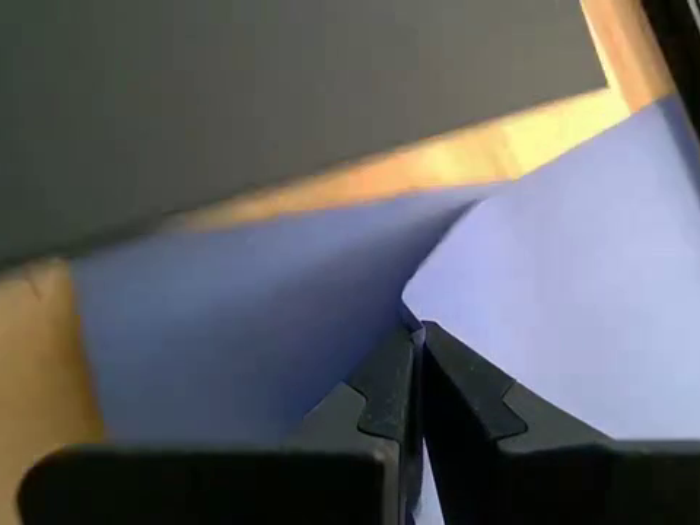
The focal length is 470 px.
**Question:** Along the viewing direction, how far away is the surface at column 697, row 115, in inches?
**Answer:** 10.8

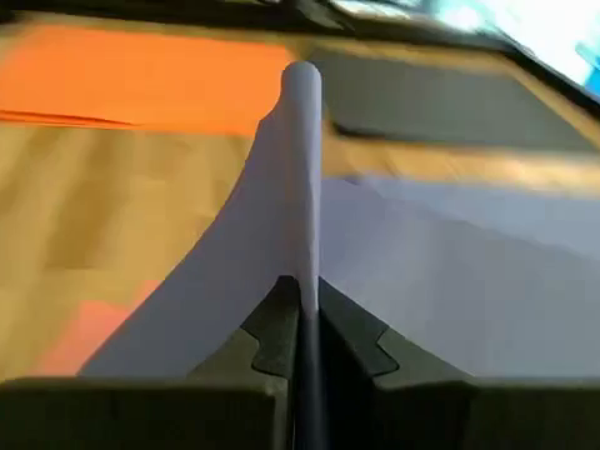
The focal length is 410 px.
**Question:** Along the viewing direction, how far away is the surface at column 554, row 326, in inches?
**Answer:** 10.4

